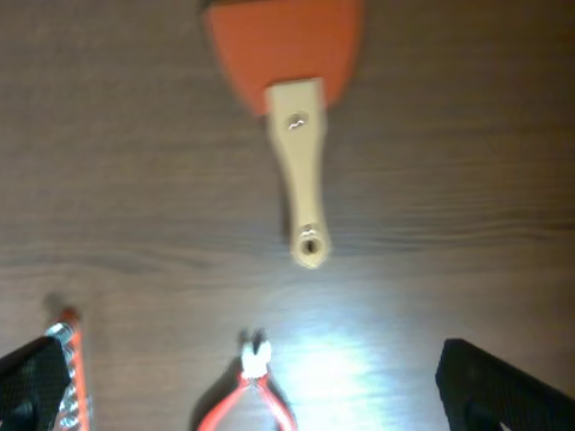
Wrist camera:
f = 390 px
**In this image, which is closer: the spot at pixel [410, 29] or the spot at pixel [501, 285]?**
spot at pixel [410, 29]

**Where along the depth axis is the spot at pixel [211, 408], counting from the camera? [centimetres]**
30.5

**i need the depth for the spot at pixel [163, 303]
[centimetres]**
28.3

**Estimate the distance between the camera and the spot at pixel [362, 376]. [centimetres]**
32.6

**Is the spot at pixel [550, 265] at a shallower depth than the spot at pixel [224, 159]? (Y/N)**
N

